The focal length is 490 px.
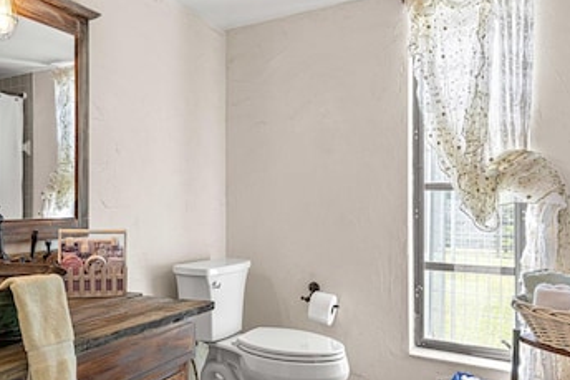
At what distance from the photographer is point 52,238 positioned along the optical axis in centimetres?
179

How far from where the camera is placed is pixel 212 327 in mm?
2425

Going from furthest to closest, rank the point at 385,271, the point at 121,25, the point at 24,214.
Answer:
the point at 385,271
the point at 121,25
the point at 24,214

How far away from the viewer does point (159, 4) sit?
244cm

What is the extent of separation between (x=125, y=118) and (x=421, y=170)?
60.4 inches

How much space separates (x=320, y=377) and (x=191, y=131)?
56.2 inches

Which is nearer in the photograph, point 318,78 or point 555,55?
point 555,55

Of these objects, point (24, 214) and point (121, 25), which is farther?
point (121, 25)

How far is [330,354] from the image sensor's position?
2.19 meters

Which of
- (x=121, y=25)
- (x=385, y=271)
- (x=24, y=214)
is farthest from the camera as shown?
(x=385, y=271)

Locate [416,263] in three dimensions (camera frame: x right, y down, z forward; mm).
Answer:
(661, 379, 2662)

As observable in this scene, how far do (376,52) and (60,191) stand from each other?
1759 millimetres

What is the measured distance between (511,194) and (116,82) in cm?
184

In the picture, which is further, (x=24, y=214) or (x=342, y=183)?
(x=342, y=183)

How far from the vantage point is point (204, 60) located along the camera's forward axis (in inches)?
111

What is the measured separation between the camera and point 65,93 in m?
1.86

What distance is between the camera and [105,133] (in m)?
2.07

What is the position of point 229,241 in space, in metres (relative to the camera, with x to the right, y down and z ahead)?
(-0.36, 0.32, 3.03)

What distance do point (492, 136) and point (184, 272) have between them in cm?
159

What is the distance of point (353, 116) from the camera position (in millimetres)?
2725

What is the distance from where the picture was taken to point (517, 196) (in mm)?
2327

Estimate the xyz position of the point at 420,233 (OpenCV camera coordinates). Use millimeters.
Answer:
(676, 224, 2658)

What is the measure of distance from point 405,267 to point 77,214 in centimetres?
165
